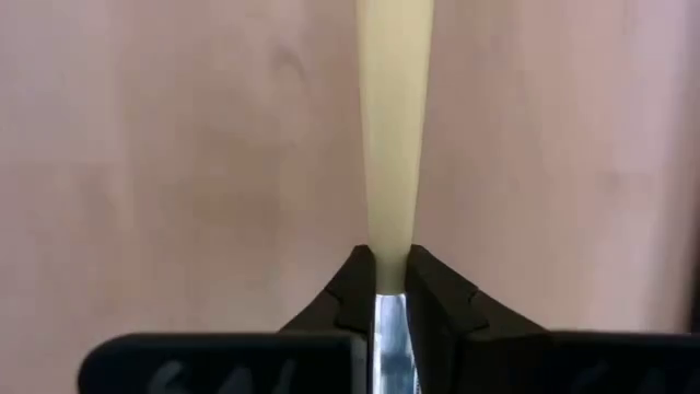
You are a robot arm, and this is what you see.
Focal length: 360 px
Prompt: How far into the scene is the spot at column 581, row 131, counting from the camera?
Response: 15.7 centimetres

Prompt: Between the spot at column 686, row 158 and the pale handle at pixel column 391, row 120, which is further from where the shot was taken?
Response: the spot at column 686, row 158

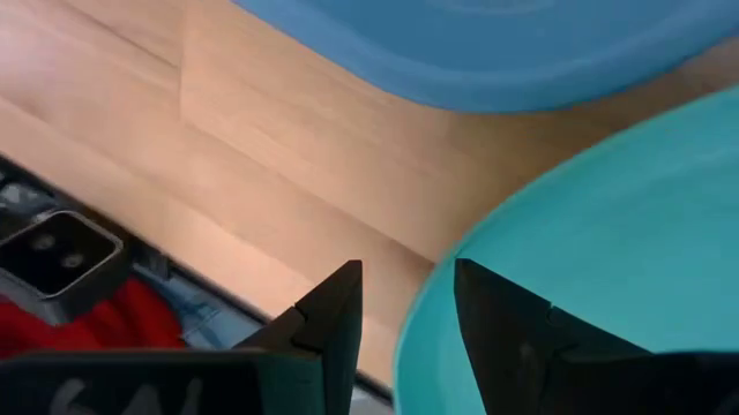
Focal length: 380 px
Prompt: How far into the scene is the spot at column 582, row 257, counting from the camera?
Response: 11.7 centimetres

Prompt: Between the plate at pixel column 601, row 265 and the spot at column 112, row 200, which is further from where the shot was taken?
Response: the spot at column 112, row 200

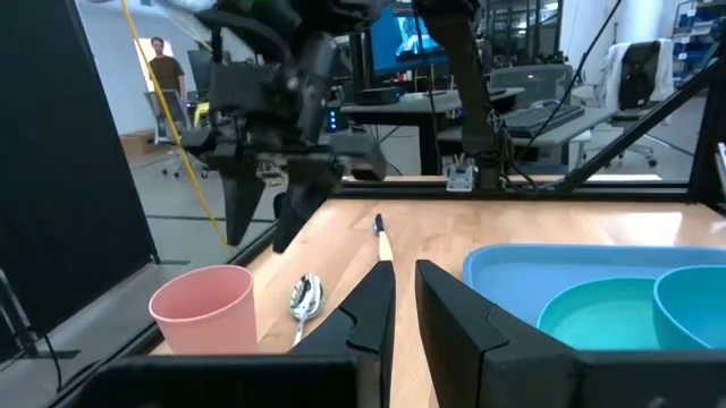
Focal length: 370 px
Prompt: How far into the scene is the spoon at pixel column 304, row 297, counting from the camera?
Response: 44.6 centimetres

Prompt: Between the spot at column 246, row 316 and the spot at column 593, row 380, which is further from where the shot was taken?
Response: the spot at column 246, row 316

